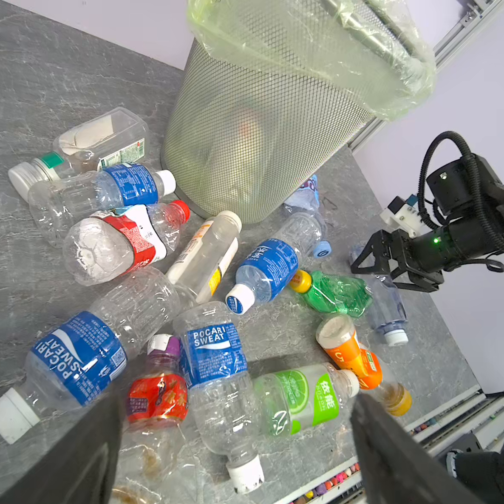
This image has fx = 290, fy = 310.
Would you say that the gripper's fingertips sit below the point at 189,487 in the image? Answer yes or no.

No.

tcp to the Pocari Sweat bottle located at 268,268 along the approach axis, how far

Something like 10.1 in.

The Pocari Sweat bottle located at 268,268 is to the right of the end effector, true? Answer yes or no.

Yes.

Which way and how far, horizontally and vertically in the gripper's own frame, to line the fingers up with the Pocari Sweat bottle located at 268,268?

It's 2.1 in right and 3.7 in down.

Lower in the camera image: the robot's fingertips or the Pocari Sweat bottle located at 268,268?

In the camera image, the robot's fingertips appear lower than the Pocari Sweat bottle located at 268,268.

